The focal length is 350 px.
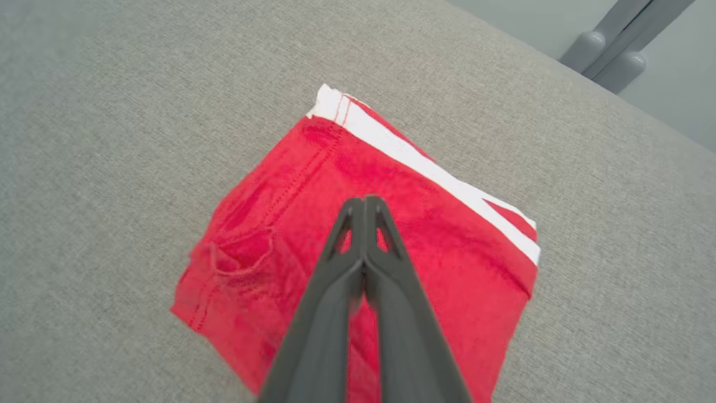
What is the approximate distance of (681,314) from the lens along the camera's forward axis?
0.231 m

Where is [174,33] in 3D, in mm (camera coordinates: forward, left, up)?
(262, 143, 130)

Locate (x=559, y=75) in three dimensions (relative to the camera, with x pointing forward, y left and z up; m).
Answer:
(0.306, -0.177, 0.110)

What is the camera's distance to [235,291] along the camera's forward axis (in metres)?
0.159

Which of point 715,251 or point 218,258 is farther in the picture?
point 715,251

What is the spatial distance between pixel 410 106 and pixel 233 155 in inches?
5.17

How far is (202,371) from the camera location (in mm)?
194

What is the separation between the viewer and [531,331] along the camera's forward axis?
215 mm

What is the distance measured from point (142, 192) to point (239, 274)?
0.361ft

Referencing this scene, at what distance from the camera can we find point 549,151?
26.4 centimetres

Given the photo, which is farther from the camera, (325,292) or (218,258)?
(218,258)

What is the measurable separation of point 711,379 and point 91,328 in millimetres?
370

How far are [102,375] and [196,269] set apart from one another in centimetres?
9.4

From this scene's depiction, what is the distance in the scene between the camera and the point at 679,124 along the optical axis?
54.9 cm

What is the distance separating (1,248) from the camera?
0.205 metres

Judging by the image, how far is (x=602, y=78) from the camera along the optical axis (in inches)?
22.20

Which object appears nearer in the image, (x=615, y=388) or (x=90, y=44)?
(x=615, y=388)

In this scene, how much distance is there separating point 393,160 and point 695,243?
0.241m

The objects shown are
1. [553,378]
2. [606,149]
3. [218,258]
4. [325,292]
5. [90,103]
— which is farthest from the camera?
[606,149]

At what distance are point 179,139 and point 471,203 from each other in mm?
189

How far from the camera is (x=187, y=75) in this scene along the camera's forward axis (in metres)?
0.249

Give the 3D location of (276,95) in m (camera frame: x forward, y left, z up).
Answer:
(0.251, 0.059, 0.077)

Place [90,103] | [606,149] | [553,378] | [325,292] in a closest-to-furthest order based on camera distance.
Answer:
[325,292], [553,378], [90,103], [606,149]
